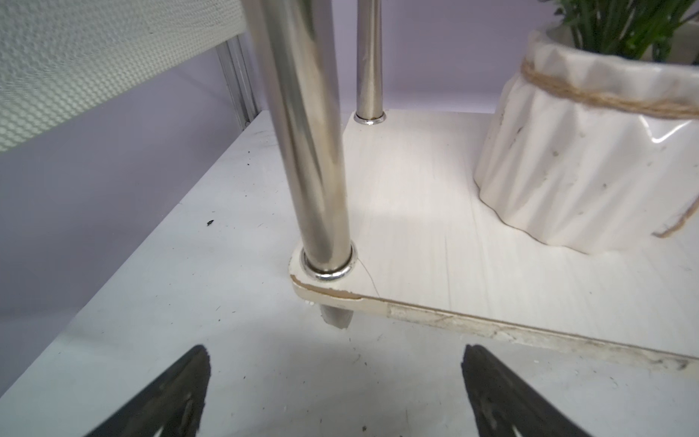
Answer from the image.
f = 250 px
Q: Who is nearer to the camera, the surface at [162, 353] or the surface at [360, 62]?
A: The surface at [162, 353] is nearer the lens.
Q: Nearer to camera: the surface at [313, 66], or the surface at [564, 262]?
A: Should be the surface at [313, 66].
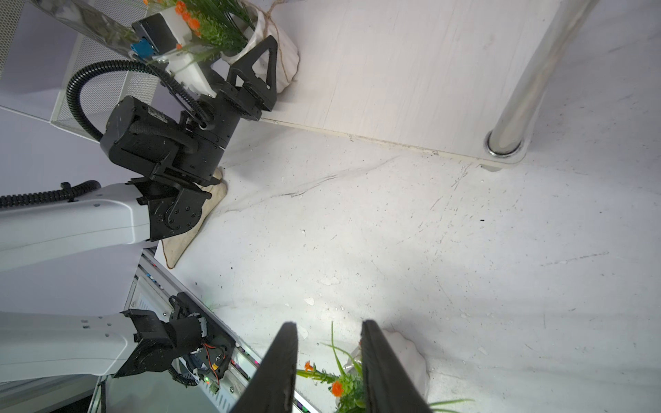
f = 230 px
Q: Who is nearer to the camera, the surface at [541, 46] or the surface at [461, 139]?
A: The surface at [541, 46] is nearer the lens.
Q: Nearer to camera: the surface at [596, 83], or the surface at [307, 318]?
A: Should be the surface at [596, 83].
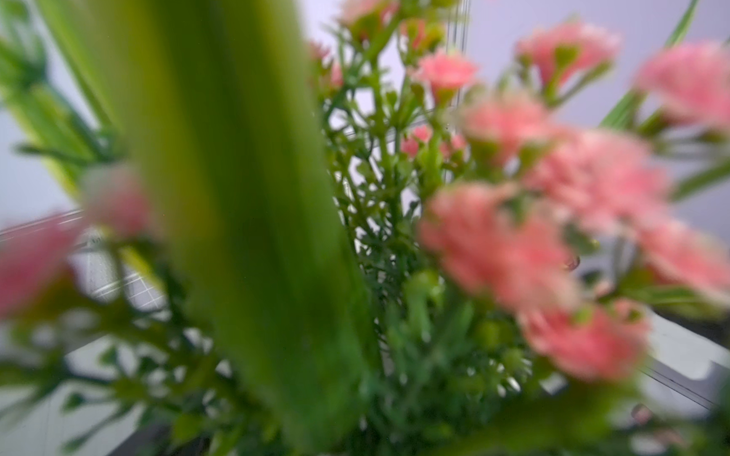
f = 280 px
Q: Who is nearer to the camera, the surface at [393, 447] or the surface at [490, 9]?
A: The surface at [393, 447] is nearer the lens.
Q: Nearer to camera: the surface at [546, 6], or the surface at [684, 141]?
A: Should be the surface at [684, 141].
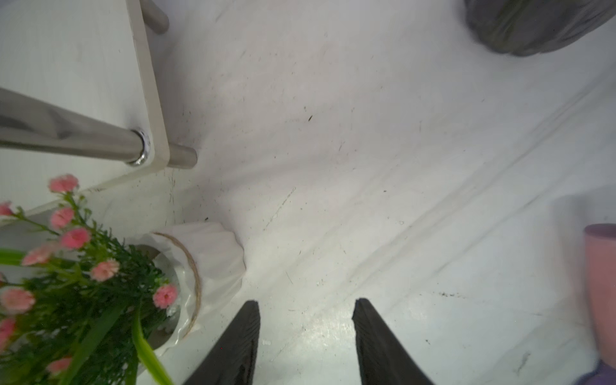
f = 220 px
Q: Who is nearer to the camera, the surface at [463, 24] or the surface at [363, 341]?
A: The surface at [363, 341] is nearer the lens.
